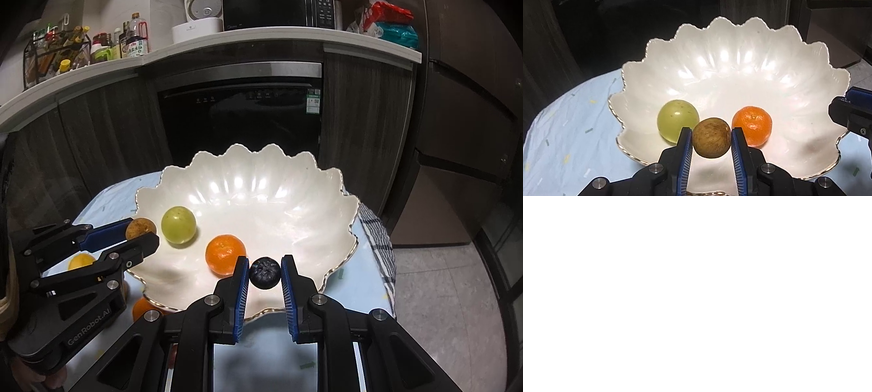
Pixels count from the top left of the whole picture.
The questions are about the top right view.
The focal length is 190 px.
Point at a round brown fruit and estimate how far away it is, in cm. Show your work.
Position in the image: (711, 141)
Endpoints: (711, 117), (711, 158)
Size in the image = 158 - 117 = 41 px
True size ≈ 2.5 cm
Depth = focal length · true size / size in the image = 190 · 2.5 / 41 = 11.6 cm
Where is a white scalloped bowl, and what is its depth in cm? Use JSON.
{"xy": [791, 73], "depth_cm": 27.0}
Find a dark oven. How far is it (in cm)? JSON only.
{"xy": [639, 4], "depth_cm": 56.6}
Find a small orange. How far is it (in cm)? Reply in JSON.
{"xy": [751, 125], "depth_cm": 18.5}
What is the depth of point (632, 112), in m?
0.204
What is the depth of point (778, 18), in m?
0.778
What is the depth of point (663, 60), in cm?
28.0
